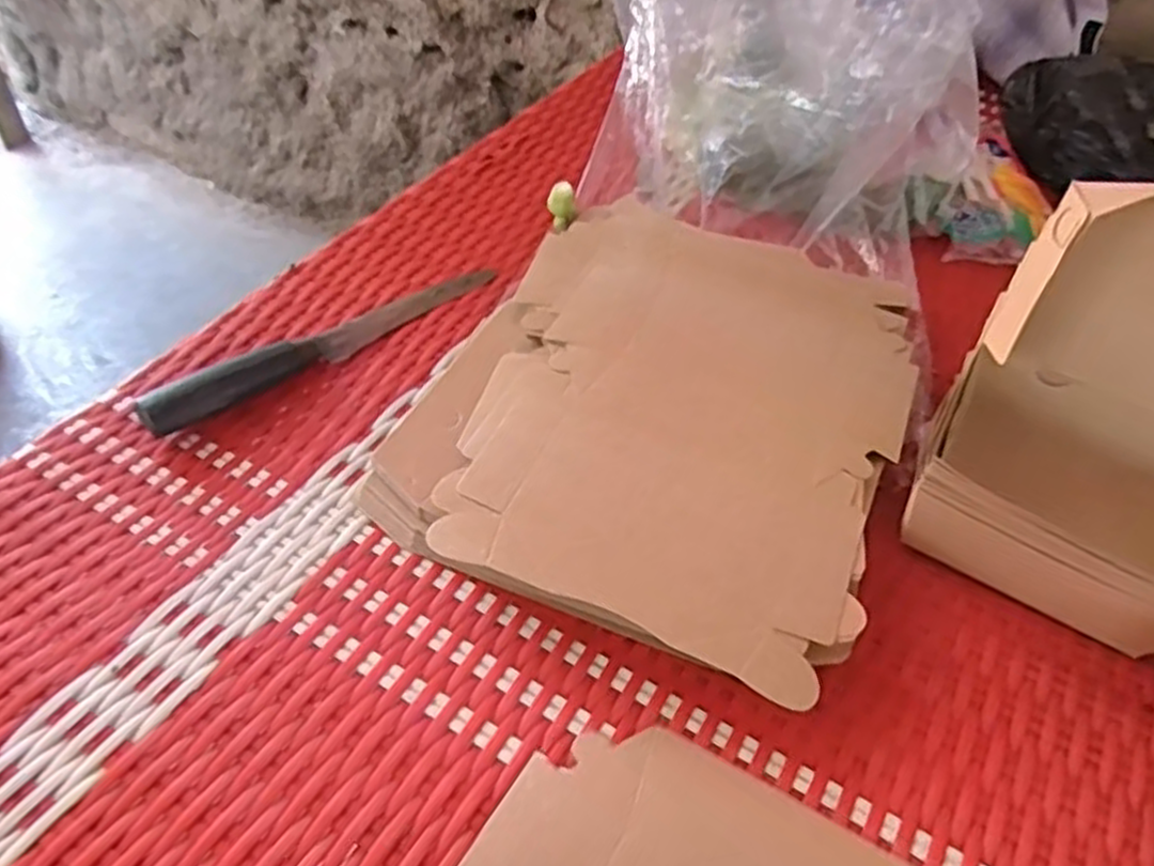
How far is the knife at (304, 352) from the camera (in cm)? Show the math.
Edge pixels: (138, 420), (494, 270)
Real size across the line of sight ≈ 24.7 cm
Apparent size = sqrt((494 - 138)^2 + (420 - 270)^2) = 386 px
Focal length ≈ 820 px
Distance from the camera = focal length * real size / apparent size = 820 * 24.7 / 386 = 52.5 cm
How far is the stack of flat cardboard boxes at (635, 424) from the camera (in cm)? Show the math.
Edge pixels: (397, 427), (866, 626)
Real size across the line of sight ≈ 31.0 cm
Apparent size = sqrt((866 - 397)^2 + (626 - 427)^2) = 509 px
Distance from the camera = focal length * real size / apparent size = 820 * 31.0 / 509 = 49.9 cm
